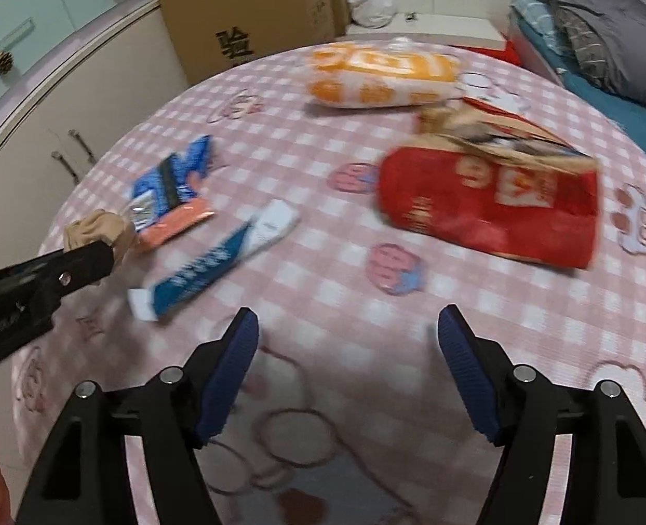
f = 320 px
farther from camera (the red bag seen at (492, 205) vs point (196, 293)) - point (196, 293)
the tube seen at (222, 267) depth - 164 millimetres
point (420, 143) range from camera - 143 millimetres
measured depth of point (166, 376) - 76 millimetres
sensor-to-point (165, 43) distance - 743 millimetres
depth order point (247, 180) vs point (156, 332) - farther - point (247, 180)
